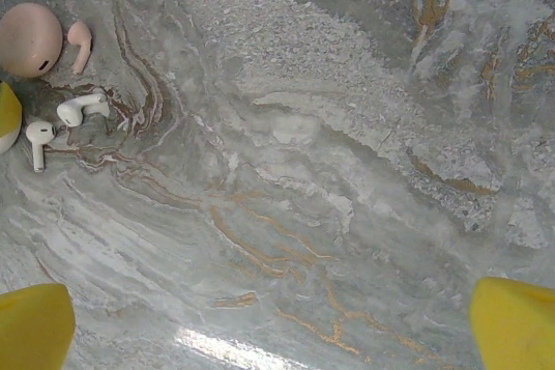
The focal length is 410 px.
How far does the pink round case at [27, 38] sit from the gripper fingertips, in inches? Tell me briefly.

About 9.8 inches from the pink round case.

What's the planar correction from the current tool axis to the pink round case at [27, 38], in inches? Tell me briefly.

Go 6.1 inches left and 1.0 inches up.

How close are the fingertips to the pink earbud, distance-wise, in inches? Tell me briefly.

8.9 inches away.

